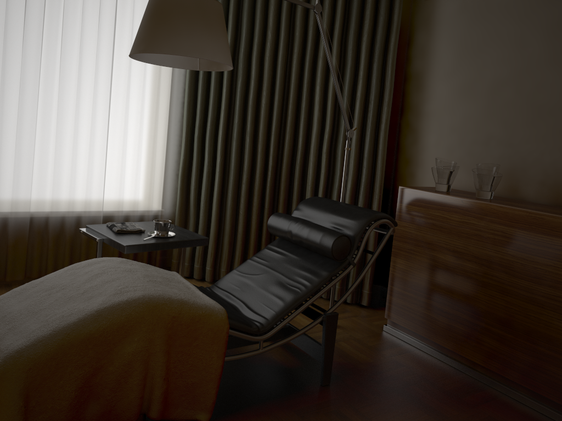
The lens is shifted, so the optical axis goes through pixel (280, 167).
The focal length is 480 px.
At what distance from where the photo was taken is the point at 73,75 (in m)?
3.23

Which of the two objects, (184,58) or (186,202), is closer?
(184,58)

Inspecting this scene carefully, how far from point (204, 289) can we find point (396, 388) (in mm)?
1029

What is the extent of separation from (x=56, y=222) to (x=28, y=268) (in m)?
0.35

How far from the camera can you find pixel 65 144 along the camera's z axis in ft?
10.6

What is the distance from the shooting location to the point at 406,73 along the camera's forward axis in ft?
11.4

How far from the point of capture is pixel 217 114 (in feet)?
11.7

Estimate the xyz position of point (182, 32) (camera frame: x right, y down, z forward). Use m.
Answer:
(-0.39, -0.54, 1.94)

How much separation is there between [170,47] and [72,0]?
5.48ft

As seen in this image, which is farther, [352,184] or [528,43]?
[352,184]

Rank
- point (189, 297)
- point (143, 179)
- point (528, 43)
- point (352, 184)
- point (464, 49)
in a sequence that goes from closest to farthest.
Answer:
point (189, 297) < point (528, 43) < point (464, 49) < point (352, 184) < point (143, 179)

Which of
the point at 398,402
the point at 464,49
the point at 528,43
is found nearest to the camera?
the point at 398,402

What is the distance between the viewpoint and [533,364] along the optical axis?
7.23 ft

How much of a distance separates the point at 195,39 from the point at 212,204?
1.85m

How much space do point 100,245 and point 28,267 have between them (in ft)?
3.20

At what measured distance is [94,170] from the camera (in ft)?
11.0

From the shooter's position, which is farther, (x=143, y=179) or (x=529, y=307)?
(x=143, y=179)

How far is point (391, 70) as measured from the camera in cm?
329

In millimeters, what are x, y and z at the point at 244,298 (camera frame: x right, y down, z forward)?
(-174, 626, 2305)

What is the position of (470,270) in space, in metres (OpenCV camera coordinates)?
(0.97, 0.53, 2.49)

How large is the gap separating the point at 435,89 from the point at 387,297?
4.63 ft

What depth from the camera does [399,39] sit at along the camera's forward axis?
11.4ft

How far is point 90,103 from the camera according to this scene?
10.9ft
